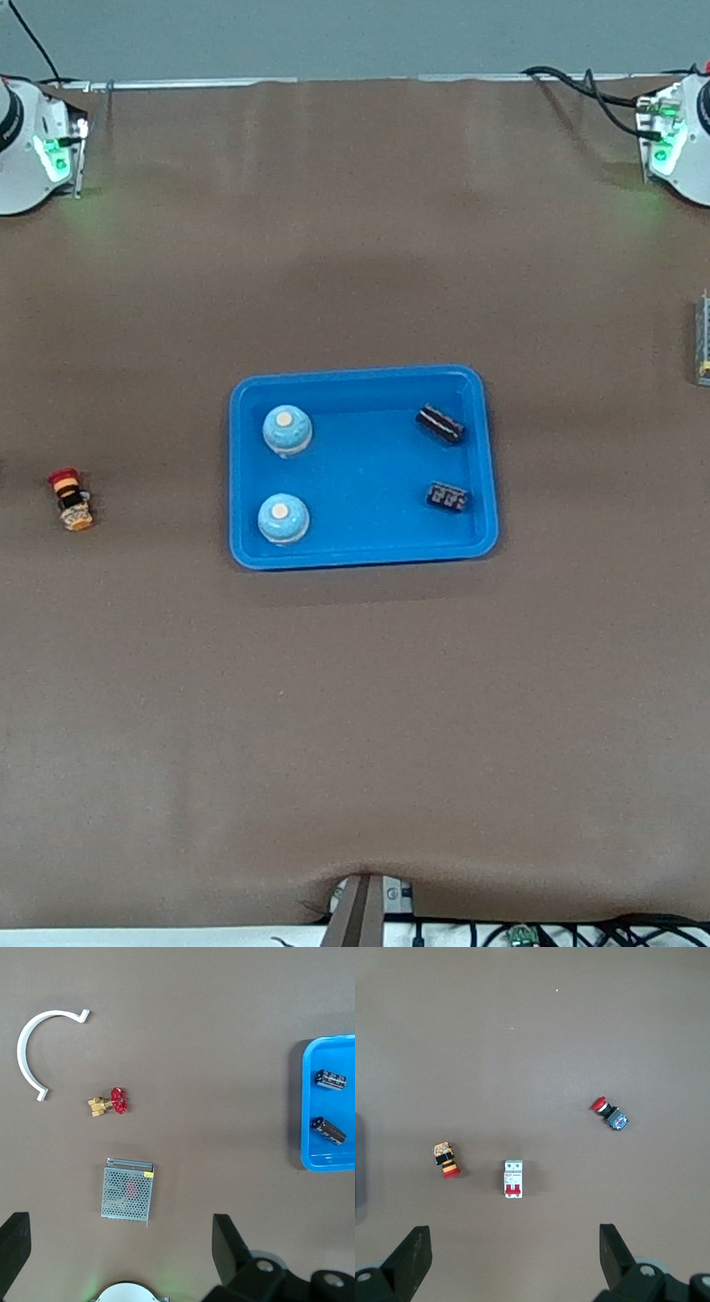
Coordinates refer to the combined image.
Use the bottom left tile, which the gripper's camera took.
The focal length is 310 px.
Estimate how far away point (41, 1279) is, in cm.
72.0
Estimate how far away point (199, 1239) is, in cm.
68.6
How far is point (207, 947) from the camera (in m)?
0.565
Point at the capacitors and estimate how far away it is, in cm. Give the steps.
Location: (329, 1130)
Edges: (313, 1120), (343, 1141)
Size in the image = √((343 − 313)² + (1141 − 1120)²) = 37 px
True size ≈ 7.1 cm
Depth = focal length × true size / size in the image = 310 × 7.1 / 37 = 59.5 cm
